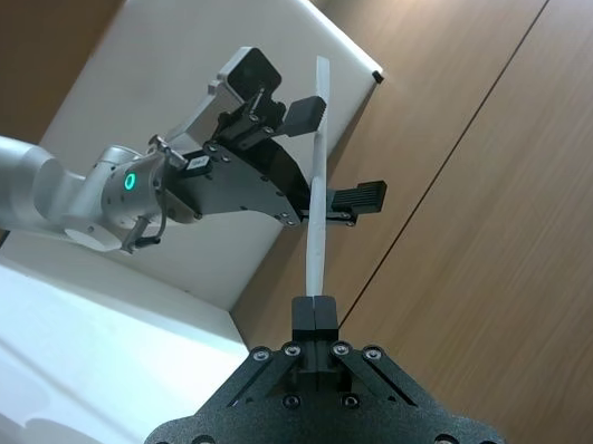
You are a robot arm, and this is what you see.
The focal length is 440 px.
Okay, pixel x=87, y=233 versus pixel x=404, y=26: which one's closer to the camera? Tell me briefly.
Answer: Pixel x=87, y=233 is closer.
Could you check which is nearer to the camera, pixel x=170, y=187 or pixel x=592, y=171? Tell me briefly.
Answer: Looks like pixel x=170, y=187.
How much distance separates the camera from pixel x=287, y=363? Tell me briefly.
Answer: Roughly 14.9 cm from the viewpoint.
